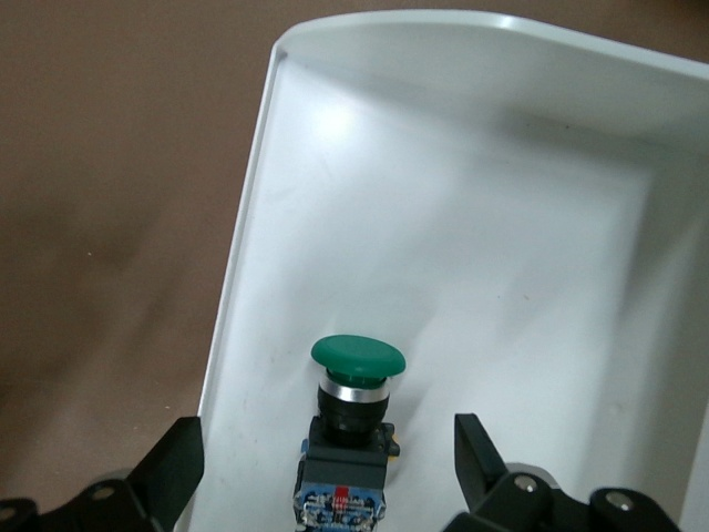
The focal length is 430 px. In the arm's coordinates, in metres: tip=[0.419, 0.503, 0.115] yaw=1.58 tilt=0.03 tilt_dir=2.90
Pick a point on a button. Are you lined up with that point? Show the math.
Button: pixel (352, 428)
Spot straight below the gripper: (328, 423)
Error right in the image ≈ 0.009 m
Error up in the image ≈ -0.001 m
Image right, in the arm's axes = (cos(yaw), sin(yaw)) = (cos(1.58), sin(1.58)) = (-0.009, 1.000)
Image up, in the arm's axes = (-sin(yaw), cos(yaw)) = (-1.000, -0.009)
Move = error right × image right + error up × image up = 0.009 × (-0.009, 1.000) + (-0.001) × (-1.000, -0.009) = (0.001, 0.009) m
Goal = tip + move = (0.419, 0.503) + (0.001, 0.009) = (0.420, 0.512) m
Length of the move = √(0.001² + 0.009²) = 0.009 m
Lined up (within 0.02 m)? 0.009 < 0.02, so yes
